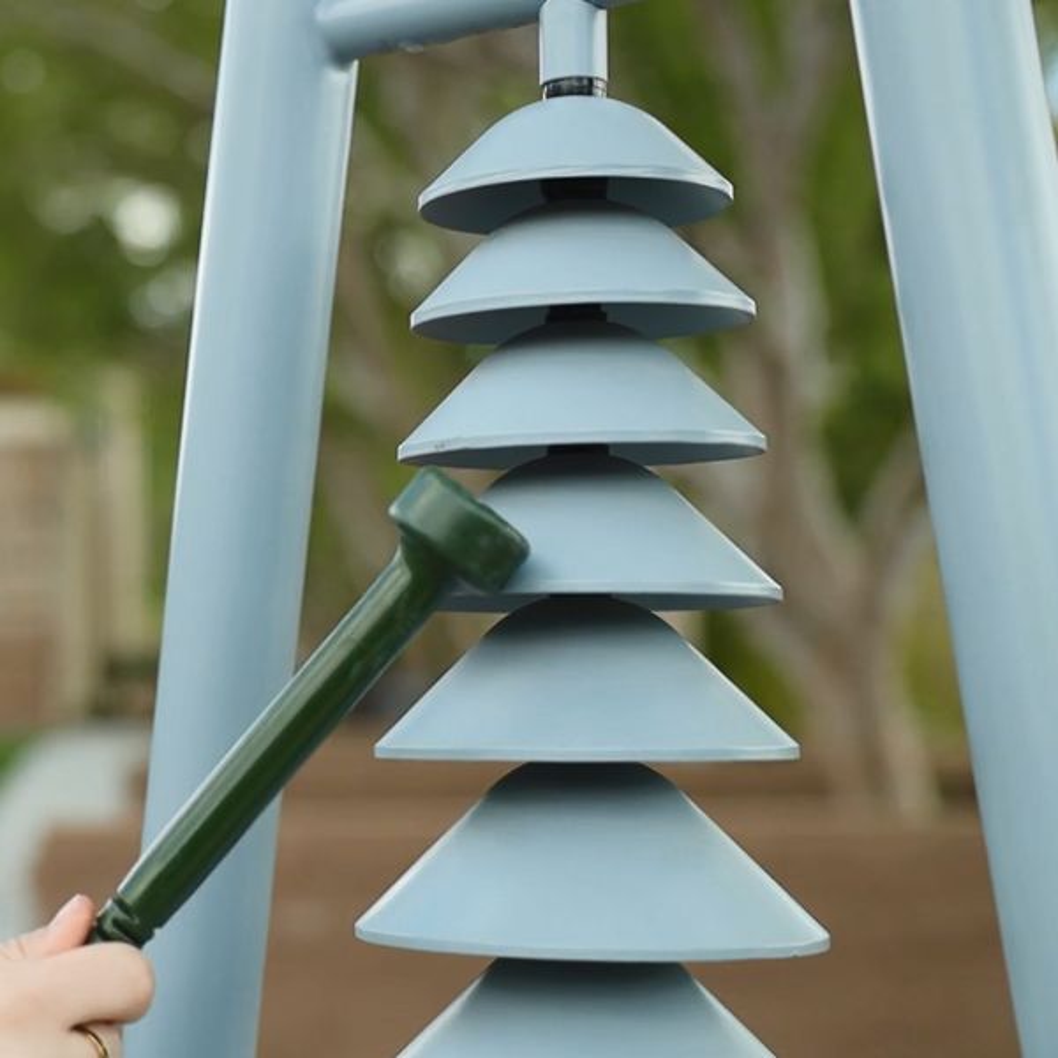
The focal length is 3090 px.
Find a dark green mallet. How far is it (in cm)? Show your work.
Location: (318, 697)
Opposite edges: (113, 937), (480, 503)
Size in the image = sqrt((480 - 113)^2 + (937 - 503)^2) = 568 px
Real size: about 20.1 cm
Depth = focal length * real size / size in the image = 3090 * 20.1 / 568 = 109.3 cm
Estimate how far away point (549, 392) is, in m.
1.154
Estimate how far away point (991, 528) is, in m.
1.114
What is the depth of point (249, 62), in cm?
134.9
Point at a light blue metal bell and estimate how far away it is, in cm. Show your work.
Location: (589, 877)
Opposite edges: (406, 873), (826, 933)
Size in the image = sqrt((826 - 406)^2 + (933 - 873)^2) = 424 px
Real size: about 15.5 cm
Depth = focal length * real size / size in the image = 3090 * 15.5 / 424 = 113.0 cm
